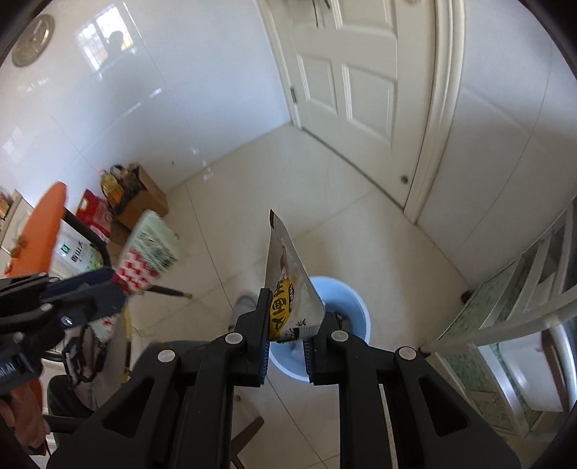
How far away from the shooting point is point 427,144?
53.6 cm

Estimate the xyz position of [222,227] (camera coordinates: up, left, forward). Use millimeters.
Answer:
(49, 290, 1045)

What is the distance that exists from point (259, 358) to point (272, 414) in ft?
2.542

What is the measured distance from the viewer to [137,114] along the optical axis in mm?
852

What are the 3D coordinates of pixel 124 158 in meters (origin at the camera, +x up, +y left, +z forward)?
(0.453, 0.912, 0.979)

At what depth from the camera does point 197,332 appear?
0.800 meters

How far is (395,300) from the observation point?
71.2 cm

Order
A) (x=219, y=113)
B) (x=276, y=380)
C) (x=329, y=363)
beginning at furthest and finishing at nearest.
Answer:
(x=219, y=113)
(x=276, y=380)
(x=329, y=363)

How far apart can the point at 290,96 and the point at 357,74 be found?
25.72 inches

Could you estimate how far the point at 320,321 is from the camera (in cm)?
8.1

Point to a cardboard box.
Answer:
(138, 201)

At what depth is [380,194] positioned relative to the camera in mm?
948

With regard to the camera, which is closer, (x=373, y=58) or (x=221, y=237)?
(x=373, y=58)

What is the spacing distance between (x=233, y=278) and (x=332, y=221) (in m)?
0.482

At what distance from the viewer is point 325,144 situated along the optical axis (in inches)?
46.97

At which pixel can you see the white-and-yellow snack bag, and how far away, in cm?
(288, 288), 9.7 cm

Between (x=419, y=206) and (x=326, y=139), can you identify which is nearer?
(x=419, y=206)

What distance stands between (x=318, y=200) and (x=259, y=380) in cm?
98.2

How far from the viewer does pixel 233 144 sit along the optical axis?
132.2cm
